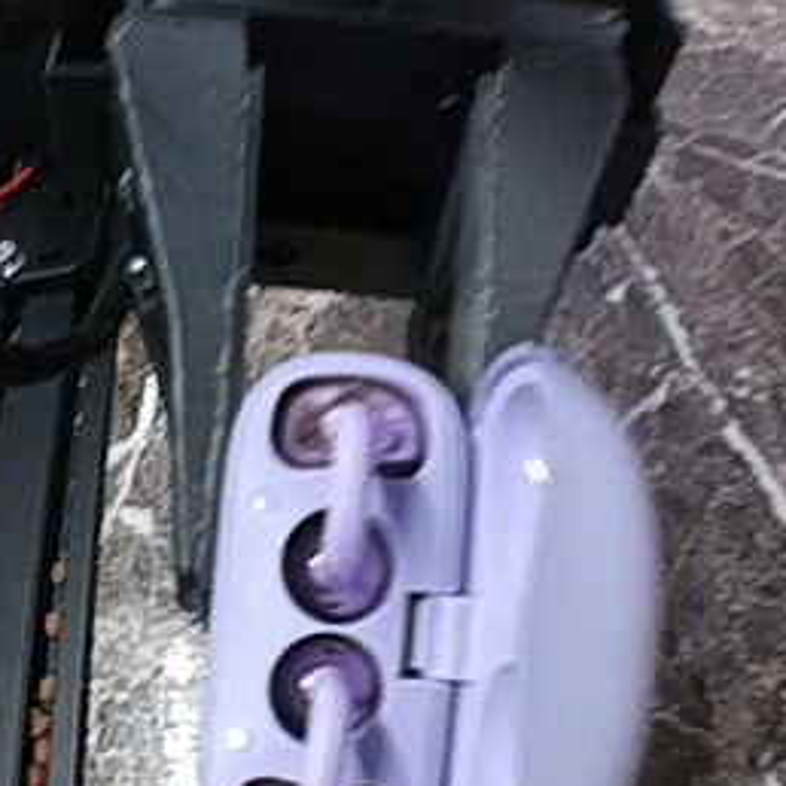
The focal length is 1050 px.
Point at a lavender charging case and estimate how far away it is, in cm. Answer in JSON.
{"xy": [501, 668], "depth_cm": 10.0}
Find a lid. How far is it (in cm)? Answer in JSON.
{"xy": [552, 699], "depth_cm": 9.5}
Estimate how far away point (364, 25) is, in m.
0.141
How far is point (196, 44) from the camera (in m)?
0.136
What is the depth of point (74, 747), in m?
0.273
